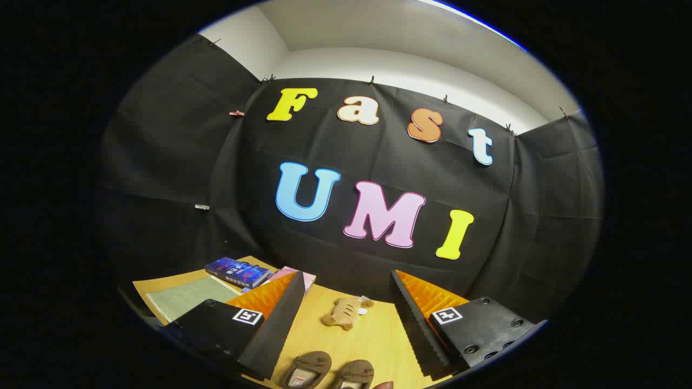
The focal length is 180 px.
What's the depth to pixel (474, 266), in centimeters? The camera depth at pixel (474, 266) is 77.8 centimeters.
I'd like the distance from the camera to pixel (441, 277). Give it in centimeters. From the viewpoint of this photo, pixel (441, 277) is 80.1 centimeters away.
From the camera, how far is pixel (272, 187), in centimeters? Pixel (272, 187) sits 93.4 centimeters from the camera.
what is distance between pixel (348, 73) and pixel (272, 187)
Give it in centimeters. The 3D distance between pixel (348, 73) and pixel (272, 187) comes to 102.9 centimeters.
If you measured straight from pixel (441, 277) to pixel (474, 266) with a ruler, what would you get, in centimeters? The Euclidean distance from pixel (441, 277) to pixel (474, 266) measures 22.5 centimeters.
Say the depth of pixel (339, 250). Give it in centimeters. From the viewpoint of this photo, pixel (339, 250) is 86.2 centimeters away.
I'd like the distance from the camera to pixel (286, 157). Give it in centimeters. The z-distance from the camera to pixel (286, 157) is 93.0 centimeters.
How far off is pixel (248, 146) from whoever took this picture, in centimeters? Seen from the camera, pixel (248, 146) lies at a depth of 98.4 centimeters.
